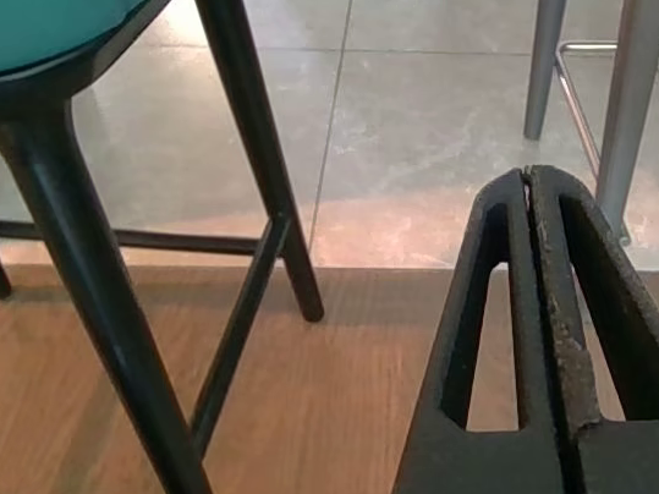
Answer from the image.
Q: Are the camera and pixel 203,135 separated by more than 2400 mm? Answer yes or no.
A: no
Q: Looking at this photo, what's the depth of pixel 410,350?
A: It's 96.0 cm away.
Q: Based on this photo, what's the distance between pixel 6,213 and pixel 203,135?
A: Estimated: 30.8 cm.
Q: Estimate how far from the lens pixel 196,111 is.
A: It's roughly 137.4 cm from the lens.
